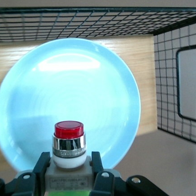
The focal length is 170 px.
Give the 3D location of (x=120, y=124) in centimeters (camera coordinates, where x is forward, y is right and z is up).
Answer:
(26.7, 3.3, -4.1)

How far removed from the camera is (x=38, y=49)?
0.652 feet

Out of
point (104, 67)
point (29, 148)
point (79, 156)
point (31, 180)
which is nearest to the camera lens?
point (31, 180)

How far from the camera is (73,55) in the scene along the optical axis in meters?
0.228

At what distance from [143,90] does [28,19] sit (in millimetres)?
222

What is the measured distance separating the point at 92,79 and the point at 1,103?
123mm

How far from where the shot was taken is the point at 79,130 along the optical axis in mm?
134

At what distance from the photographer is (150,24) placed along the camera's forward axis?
229 millimetres

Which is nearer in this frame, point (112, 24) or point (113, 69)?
point (112, 24)

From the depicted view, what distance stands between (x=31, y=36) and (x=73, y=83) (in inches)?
3.13

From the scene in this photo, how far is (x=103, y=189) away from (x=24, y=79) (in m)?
0.162

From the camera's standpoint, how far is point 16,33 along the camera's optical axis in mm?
177

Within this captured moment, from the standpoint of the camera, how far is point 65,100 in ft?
0.771

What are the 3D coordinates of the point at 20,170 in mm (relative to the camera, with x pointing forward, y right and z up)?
(200, -93, -86)

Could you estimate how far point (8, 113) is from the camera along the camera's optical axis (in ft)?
0.676

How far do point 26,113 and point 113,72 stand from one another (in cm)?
13.2

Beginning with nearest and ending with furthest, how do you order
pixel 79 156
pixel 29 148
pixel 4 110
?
pixel 79 156
pixel 4 110
pixel 29 148

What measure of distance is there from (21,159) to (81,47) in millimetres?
162

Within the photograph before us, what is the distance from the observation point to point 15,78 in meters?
0.198

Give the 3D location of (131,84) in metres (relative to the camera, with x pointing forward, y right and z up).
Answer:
(0.258, 0.048, 0.020)

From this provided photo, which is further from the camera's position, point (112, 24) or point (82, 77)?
point (82, 77)

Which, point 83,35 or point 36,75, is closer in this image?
point 36,75

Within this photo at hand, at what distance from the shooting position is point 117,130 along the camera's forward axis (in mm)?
267
